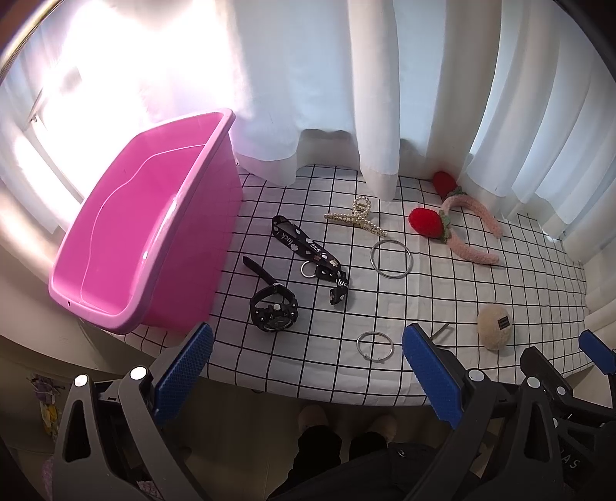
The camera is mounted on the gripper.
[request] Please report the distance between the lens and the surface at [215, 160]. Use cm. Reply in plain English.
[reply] The estimated depth of the surface at [215, 160] from the camera is 29.2 cm.
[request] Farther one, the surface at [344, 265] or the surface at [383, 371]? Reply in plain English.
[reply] When the surface at [344, 265] and the surface at [383, 371] are compared by camera distance, the farther is the surface at [344, 265].
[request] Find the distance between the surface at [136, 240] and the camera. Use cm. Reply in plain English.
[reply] The surface at [136, 240] is at a depth of 38.4 cm.
